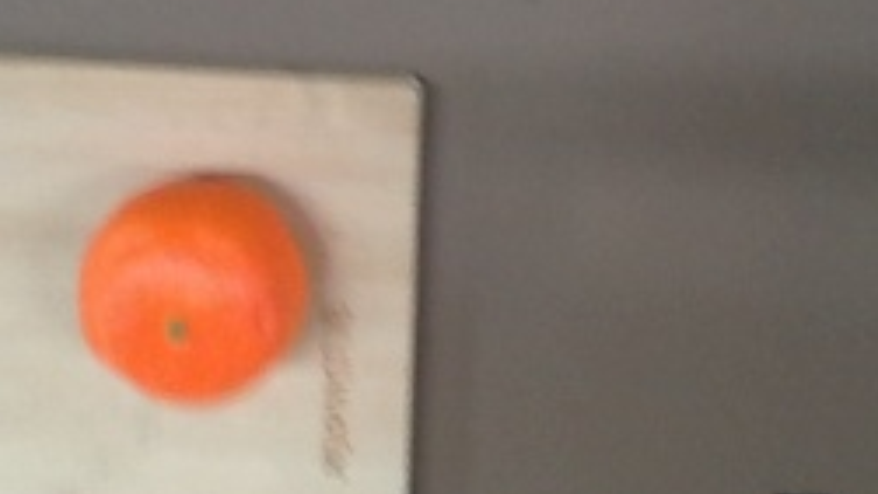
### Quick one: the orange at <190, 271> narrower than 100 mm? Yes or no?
yes

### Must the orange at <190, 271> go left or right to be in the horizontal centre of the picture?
right

